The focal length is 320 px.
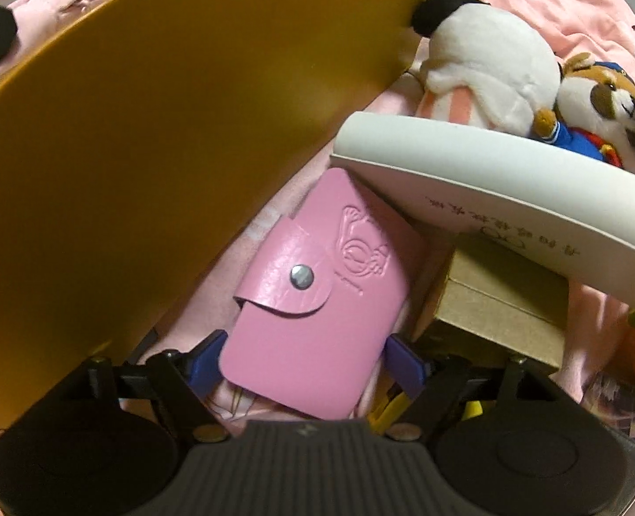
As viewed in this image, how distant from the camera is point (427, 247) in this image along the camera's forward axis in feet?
0.507

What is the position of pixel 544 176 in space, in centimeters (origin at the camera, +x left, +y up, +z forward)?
(-7.3, 2.6, 8.6)

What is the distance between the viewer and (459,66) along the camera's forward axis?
130 millimetres

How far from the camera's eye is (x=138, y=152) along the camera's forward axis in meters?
0.066

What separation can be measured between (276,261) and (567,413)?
0.364ft

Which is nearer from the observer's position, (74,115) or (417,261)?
(74,115)

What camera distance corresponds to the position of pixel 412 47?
166 mm

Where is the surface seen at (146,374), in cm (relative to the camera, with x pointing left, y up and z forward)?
(4.8, -3.3, 8.1)

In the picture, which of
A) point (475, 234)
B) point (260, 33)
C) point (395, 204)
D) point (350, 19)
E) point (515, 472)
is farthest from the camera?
point (395, 204)

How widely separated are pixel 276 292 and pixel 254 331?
0.018 metres

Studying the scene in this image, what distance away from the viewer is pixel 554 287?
0.352 feet

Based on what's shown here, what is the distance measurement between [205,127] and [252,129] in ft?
0.077

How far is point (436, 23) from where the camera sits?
133 mm

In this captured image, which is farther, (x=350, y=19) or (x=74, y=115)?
(x=350, y=19)

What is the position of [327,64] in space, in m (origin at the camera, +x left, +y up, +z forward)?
(-0.004, 0.072, 0.108)

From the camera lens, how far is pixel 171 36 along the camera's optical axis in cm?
5.0

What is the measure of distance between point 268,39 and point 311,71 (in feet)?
0.108

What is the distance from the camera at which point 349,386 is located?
13.4 cm

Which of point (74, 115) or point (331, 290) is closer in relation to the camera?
point (74, 115)

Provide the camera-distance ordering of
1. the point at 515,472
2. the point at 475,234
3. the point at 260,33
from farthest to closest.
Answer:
the point at 475,234 → the point at 260,33 → the point at 515,472

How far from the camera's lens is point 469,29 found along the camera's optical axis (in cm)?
12.3

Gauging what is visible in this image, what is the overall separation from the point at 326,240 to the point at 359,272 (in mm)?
20

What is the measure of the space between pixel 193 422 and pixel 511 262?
0.396 feet
